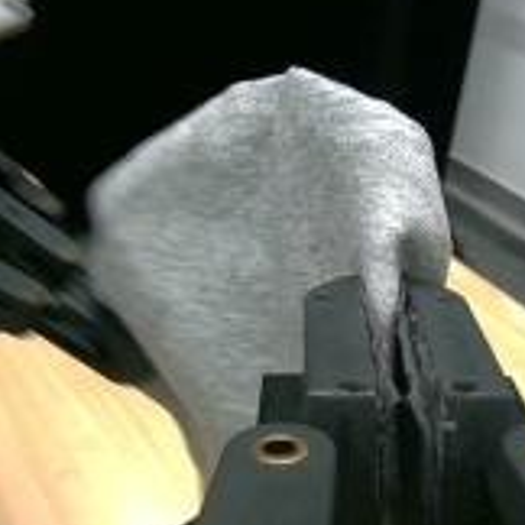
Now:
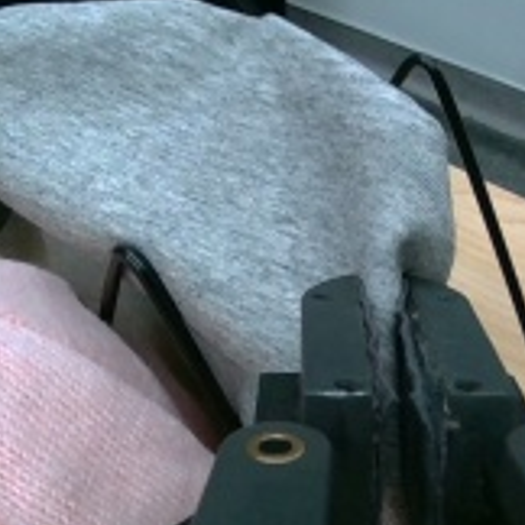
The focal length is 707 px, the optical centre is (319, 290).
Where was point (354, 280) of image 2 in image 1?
moved
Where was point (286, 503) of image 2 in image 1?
on the gripper
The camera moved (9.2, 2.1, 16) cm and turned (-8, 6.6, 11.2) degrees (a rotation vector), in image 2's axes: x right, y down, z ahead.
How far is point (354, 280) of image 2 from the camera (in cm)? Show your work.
Match in image 1: it moved, so can't triangulate
Depth: about 11.5 cm
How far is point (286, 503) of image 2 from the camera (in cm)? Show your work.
Match in image 1: it moves with the camera, so can't triangulate
Depth: about 6.2 cm
